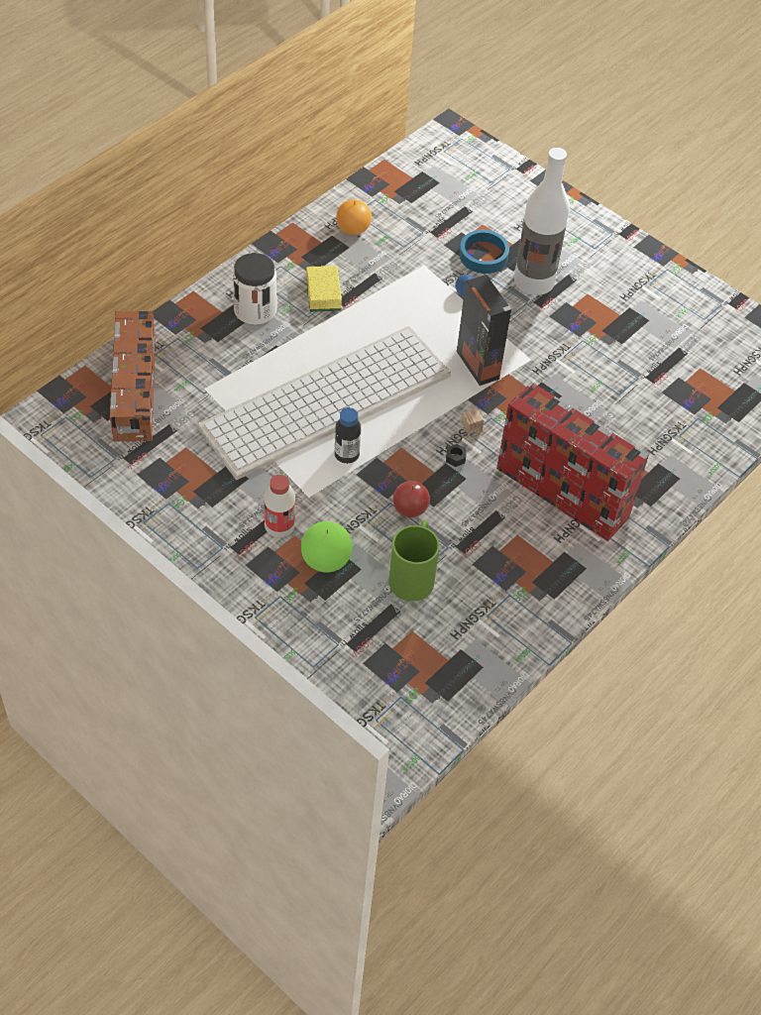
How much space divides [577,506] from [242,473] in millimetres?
549

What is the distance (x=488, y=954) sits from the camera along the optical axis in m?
2.990

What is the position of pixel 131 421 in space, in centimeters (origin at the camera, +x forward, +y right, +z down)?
(248.4, -41.0, -14.1)

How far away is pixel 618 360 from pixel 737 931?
1.207 m

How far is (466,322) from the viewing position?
2595mm

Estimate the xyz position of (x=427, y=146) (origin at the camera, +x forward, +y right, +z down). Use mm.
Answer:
(3001, 94, -717)

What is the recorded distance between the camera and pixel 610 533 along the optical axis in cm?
243.7

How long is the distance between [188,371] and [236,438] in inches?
7.24

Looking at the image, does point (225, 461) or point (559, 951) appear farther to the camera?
point (559, 951)

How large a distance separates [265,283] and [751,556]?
1.541 metres

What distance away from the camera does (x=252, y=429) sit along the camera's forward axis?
2.531 metres

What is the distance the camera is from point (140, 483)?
97.47 inches

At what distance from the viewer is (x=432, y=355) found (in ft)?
8.706

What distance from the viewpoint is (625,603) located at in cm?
349.6

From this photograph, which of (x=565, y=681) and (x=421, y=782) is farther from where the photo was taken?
(x=565, y=681)

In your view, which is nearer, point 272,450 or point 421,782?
point 421,782

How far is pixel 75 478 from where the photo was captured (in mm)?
2475
